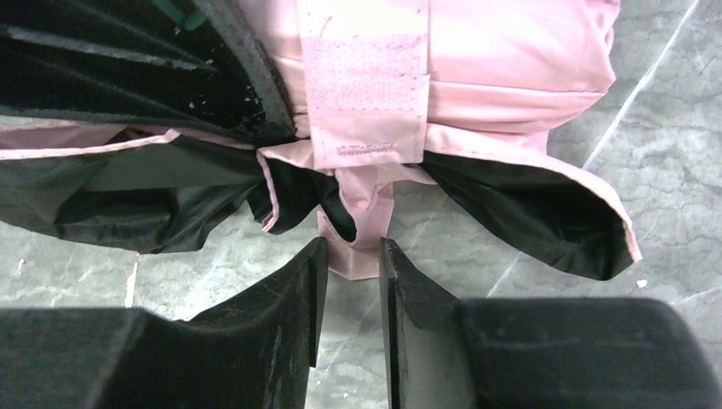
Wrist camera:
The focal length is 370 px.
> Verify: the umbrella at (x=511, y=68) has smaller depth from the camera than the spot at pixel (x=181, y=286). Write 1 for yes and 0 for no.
1
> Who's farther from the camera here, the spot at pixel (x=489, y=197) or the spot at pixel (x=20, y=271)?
spot at pixel (x=20, y=271)
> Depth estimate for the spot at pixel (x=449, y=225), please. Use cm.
15.2
